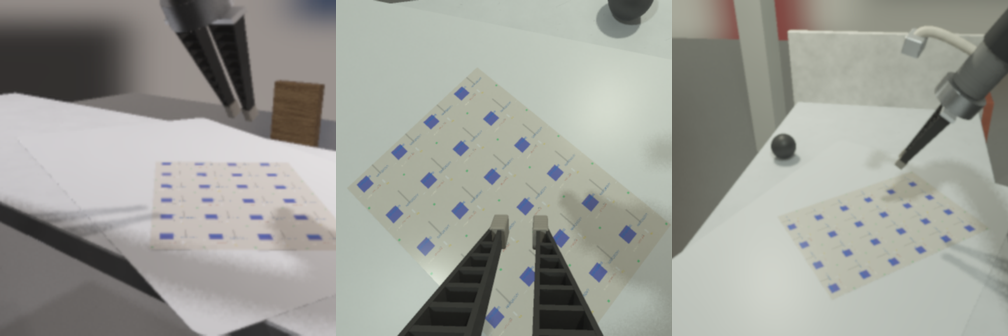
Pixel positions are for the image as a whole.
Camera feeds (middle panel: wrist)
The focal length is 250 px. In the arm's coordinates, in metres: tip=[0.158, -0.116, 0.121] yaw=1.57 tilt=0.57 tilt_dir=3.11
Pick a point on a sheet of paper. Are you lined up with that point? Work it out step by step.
Sheet of paper: pixel (518, 178)
Going straight down, the gripper lands at: (527, 227)
Gap right in the picture ~ -0.011 m
Gap up in the picture ~ 0.054 m
Picture right, in the arm's axes = (cos(yaw), sin(yaw)) = (cos(1.57), sin(1.57)) = (0.001, 1.000)
Picture up, in the arm's axes = (-sin(yaw), cos(yaw)) = (-1.000, 0.001)
Move = gap right * picture right + gap up * picture up = -0.011 * (0.001, 1.000) + 0.054 * (-1.000, 0.001) = (-0.054, -0.011) m
New position = tip + move = (0.158, -0.116) + (-0.054, -0.011) = (0.104, -0.127) m
Distance to move = sqrt((-0.054)**2 + (-0.011)**2) = 0.055 m
Lined up (within 0.02 m)? 0.055 >= 0.02, so no
